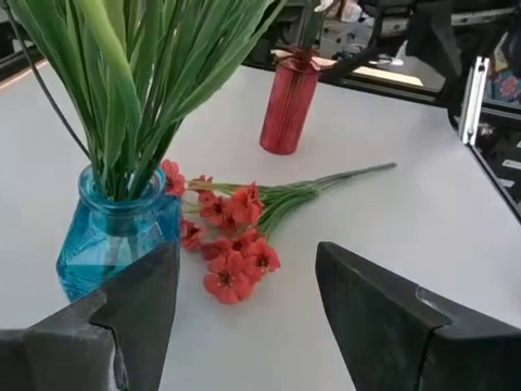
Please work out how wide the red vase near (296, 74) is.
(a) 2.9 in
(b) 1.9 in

b

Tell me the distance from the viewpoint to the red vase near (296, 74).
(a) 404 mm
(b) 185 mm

a

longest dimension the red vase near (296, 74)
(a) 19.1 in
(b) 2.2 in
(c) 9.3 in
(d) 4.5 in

d

